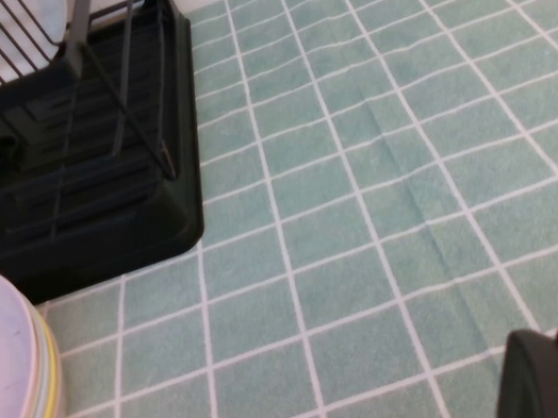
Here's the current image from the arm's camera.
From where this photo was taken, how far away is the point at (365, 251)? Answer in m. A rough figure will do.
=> 0.32m.
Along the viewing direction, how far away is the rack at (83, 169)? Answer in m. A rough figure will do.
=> 0.37m.
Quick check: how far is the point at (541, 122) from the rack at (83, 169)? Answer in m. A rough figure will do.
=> 0.25m.
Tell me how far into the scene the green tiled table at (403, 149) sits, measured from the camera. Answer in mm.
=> 365mm.
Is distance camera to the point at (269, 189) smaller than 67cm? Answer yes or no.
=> Yes.
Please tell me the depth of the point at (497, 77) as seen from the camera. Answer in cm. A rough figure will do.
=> 38cm.
